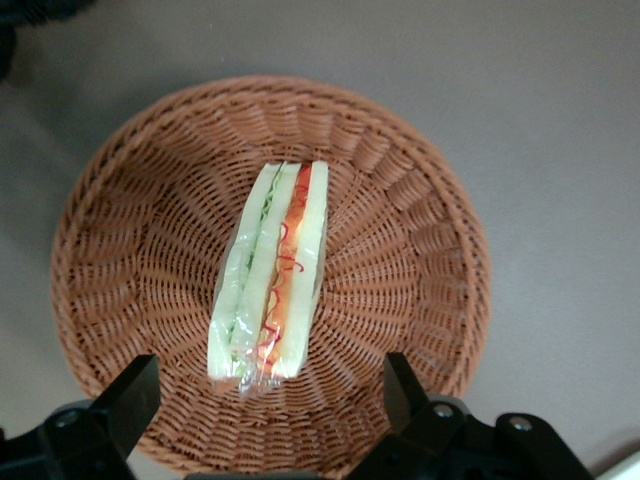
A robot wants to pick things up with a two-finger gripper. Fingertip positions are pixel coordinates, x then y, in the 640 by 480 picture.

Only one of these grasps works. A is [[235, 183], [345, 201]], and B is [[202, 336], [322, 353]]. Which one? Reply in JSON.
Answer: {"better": "B", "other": "slips"}

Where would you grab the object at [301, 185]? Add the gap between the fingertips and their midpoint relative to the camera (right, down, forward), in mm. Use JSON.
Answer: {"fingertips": [[196, 312], [325, 335]], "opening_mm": 70, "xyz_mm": [-33, 42, 207]}

